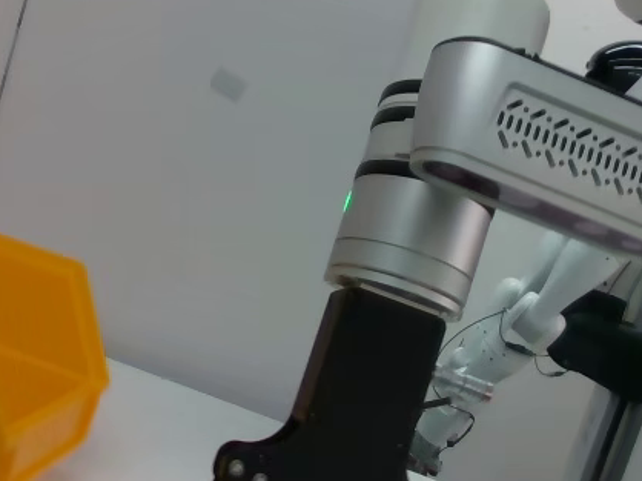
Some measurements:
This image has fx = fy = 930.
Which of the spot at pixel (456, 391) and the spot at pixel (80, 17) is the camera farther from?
The spot at pixel (456, 391) is deeper.
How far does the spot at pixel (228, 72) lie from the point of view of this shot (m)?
The spot at pixel (228, 72) sits about 0.799 metres away.
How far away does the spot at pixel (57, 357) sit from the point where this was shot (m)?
Depth: 0.519 metres.
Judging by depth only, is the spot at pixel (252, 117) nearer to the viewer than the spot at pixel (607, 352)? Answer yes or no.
yes
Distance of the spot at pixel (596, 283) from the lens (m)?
It's about 1.860 metres away.
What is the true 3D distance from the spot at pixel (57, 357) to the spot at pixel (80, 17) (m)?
Best guess: 0.385 metres.
